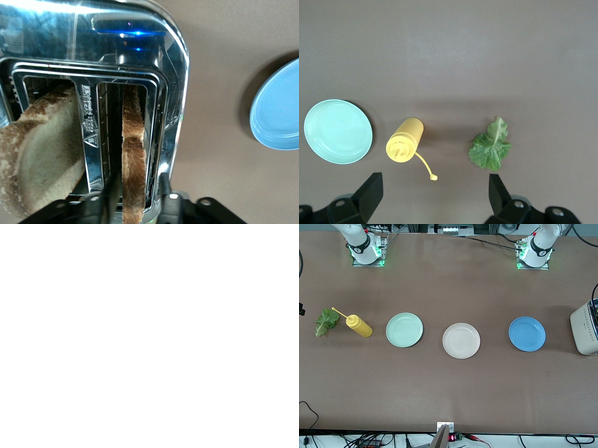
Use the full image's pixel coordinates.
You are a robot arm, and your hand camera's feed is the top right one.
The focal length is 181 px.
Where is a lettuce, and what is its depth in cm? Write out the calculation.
Pixel: (490, 149)
Opposite edges: (479, 167), (504, 121)
Apparent size = sqrt((504 - 479)**2 + (167 - 121)**2) = 52 px
Actual size ~ 16.3 cm
Depth = focal length * actual size / apparent size = 181 * 16.3 / 52 = 56.7 cm
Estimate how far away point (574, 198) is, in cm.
59.8
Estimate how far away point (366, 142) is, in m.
0.544
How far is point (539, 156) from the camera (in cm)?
56.7
